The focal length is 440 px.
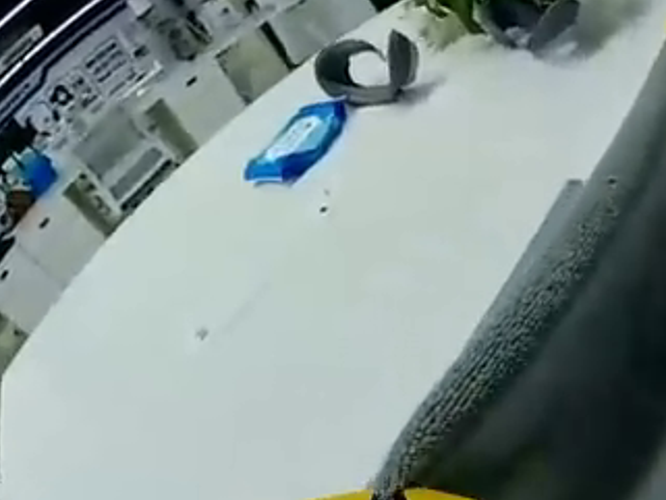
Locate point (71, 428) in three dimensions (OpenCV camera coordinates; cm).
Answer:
(-38.0, 23.3, 50.2)

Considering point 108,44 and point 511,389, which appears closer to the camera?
point 511,389

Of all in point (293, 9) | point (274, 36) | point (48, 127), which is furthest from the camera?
point (48, 127)

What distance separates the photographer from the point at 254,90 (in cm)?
391.0

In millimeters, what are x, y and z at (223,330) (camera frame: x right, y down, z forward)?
(-121, 85, 461)

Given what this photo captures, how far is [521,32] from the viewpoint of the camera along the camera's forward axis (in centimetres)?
63.2

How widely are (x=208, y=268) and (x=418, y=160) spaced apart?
0.301 metres

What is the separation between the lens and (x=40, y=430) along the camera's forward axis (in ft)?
1.808

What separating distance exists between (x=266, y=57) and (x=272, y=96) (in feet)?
10.956

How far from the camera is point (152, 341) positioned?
1.722 feet

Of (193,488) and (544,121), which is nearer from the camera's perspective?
(193,488)

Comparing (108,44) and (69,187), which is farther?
(108,44)

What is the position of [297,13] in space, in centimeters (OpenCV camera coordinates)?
(-34.6, -189.2, 316.6)

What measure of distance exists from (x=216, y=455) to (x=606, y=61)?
26.08 inches

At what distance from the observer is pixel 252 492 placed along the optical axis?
303 millimetres

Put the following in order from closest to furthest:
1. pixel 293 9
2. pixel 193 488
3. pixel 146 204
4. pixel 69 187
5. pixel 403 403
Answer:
pixel 403 403
pixel 193 488
pixel 146 204
pixel 69 187
pixel 293 9

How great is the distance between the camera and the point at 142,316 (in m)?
0.583

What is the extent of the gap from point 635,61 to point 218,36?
3296mm

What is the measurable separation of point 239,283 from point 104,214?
8.007 ft

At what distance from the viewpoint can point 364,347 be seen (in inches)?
13.75

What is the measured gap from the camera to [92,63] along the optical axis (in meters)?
4.963

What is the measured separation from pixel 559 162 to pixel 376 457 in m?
0.320

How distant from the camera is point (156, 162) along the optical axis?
250.3 cm
